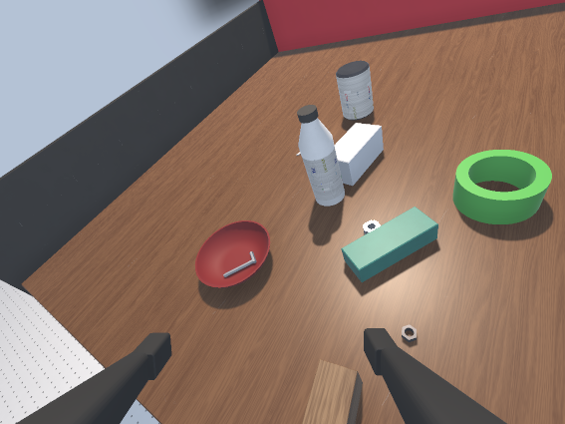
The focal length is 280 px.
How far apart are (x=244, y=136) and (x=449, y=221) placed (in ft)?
1.95

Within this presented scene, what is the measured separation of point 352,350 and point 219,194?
454 millimetres

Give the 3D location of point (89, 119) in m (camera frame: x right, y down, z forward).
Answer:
(-0.496, -0.236, 0.739)

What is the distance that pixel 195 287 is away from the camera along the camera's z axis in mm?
492

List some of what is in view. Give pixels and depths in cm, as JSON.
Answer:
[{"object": "nut", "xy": [411, 329], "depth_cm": 33.2}, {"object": "bottle", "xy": [320, 158], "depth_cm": 45.3}, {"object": "gear", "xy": [370, 226], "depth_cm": 45.5}, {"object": "hex key", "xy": [241, 266], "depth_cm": 47.7}, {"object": "block", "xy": [329, 415], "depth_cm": 26.5}]

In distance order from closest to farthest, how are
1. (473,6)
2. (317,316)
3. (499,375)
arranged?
(499,375), (317,316), (473,6)

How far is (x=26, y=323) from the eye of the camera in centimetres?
158.8

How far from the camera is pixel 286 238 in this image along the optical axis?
50.3cm

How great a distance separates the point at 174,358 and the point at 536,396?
0.43m

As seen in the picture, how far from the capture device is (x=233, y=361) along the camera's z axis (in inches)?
14.91

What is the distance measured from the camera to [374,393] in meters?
0.30

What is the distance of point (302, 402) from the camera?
319 mm

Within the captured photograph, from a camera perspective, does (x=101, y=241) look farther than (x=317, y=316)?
Yes

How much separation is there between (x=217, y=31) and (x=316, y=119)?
812mm

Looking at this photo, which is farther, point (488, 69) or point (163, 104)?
point (163, 104)

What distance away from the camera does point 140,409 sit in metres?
1.04

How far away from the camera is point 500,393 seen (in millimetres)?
271

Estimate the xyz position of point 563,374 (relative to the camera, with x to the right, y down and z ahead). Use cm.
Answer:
(27.1, 15.7, 26.7)
